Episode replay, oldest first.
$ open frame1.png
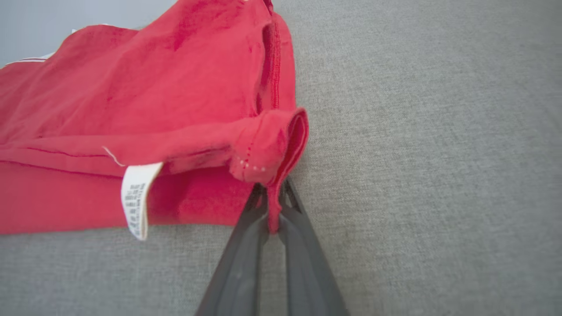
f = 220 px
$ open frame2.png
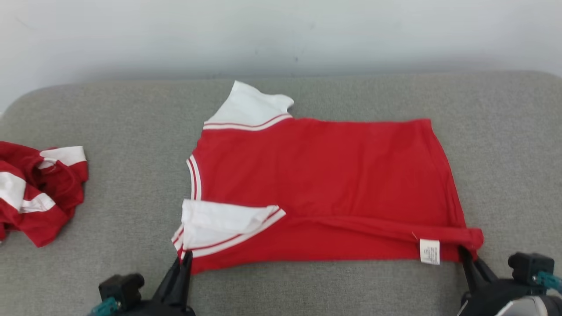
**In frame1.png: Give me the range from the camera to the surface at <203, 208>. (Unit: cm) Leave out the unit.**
11.4

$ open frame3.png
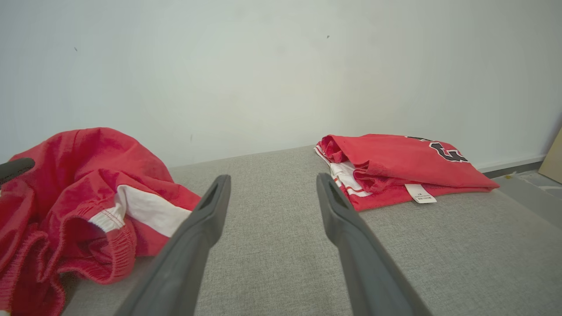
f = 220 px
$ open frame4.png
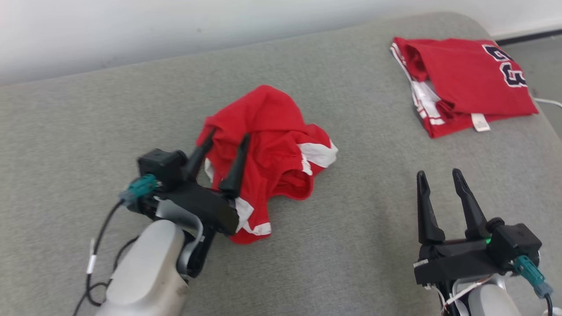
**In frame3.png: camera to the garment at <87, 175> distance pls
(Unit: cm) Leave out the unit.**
18.9

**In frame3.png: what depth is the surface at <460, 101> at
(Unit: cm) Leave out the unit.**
61.5

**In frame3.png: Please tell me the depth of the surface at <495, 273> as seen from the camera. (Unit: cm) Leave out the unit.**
17.9

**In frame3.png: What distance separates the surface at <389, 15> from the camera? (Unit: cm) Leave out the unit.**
49.5

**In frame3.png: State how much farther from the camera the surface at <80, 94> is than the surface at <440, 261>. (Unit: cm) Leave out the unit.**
28.7

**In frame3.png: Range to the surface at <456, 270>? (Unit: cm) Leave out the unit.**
18.6

